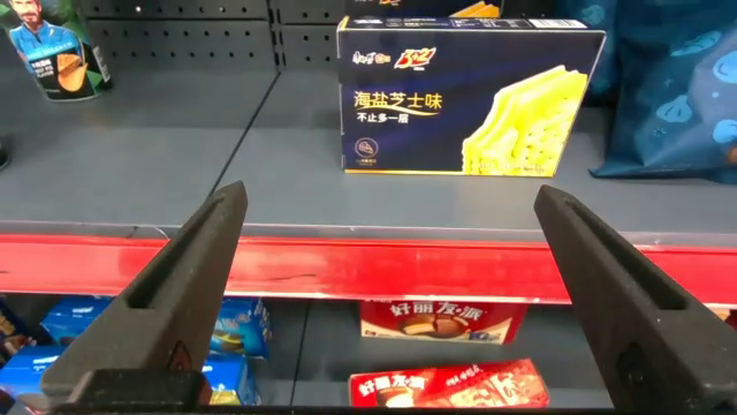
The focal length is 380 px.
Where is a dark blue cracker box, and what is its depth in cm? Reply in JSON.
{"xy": [470, 98], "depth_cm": 25.0}
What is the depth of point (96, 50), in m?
0.404
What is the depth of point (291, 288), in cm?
24.9
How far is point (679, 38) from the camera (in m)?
0.264
